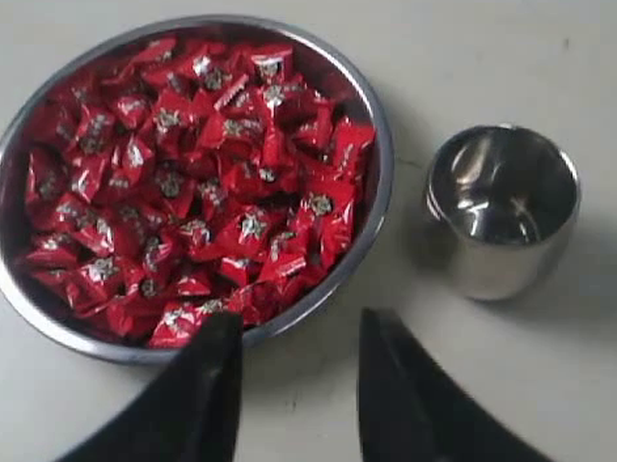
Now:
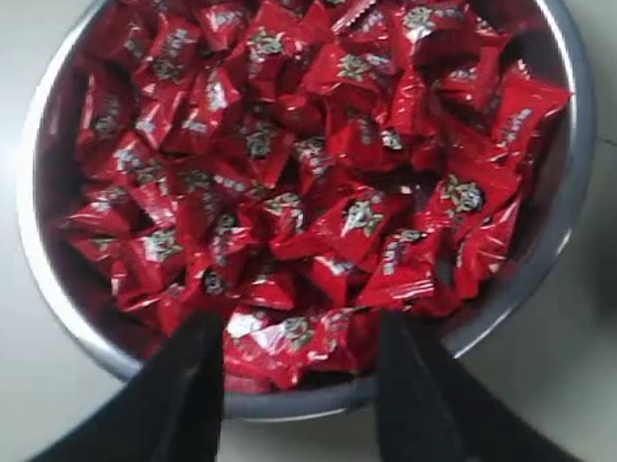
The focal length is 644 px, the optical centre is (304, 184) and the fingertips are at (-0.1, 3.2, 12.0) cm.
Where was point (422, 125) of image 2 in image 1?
[285, 159]
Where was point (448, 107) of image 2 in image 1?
[302, 150]
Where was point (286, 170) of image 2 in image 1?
[192, 206]
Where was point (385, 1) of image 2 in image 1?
[250, 85]
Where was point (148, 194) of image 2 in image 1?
[87, 235]
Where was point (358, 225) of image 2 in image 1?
[250, 232]
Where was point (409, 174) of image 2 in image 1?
[281, 198]
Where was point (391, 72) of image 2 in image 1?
[260, 131]
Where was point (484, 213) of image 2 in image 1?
[333, 213]
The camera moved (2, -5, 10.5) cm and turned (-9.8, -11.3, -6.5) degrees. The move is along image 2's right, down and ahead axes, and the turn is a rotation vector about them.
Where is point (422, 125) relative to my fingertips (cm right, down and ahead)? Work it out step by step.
Match in image 1: (285, 159)
Lens distortion: small
Without the rotation = (285, 159) rotated by (9.8, 11.3, 6.5) degrees = (424, 51)
Disparity in y = 51 - 125 = -74 px
Pixels from centre = 51 - 184 = -133 px
Depth = (focal length * move down - pixels from centre * move ahead) / disparity = (644 * (-5) - (-133) * 10.5) / (-74) = (-3220 - (-1396.5)) / (-74) = -1823.5 / (-74) = 24.6 cm
Right of the camera = (x - centre x) * depth / focal length = (422 - 304) * 24.6 / 644 = 4.5 cm
Down from the camera = (y - centre y) * depth / focal length = (125 - 184) * 24.6 / 644 = -2.3 cm
Offset = (right, down, depth) - fingertips = (4.5, -2.3, 24.6) - (-0.1, 3.2, 12.0) = (4.6, -5.5, 12.6) cm
Between the fingers? no
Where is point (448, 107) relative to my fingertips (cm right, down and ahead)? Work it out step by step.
Match in image 1: (302, 150)
Lens distortion: small
Without the rotation = (302, 150) rotated by (9.8, 11.3, 6.5) degrees = (443, 43)
Disparity in y = 43 - 107 = -64 px
Pixels from centre = 43 - 184 = -141 px
Depth = (focal length * move down - pixels from centre * move ahead) / disparity = (644 * (-5) - (-141) * 10.5) / (-64) = (-3220 - (-1480.5)) / (-64) = -1739.5 / (-64) = 27.2 cm
Right of the camera = (x - centre x) * depth / focal length = (448 - 304) * 27.2 / 644 = 6.1 cm
Down from the camera = (y - centre y) * depth / focal length = (107 - 184) * 27.2 / 644 = -3.3 cm
Offset = (right, down, depth) - fingertips = (6.1, -3.3, 27.2) - (-0.1, 3.2, 12.0) = (6.2, -6.5, 15.2) cm
Between the fingers? no
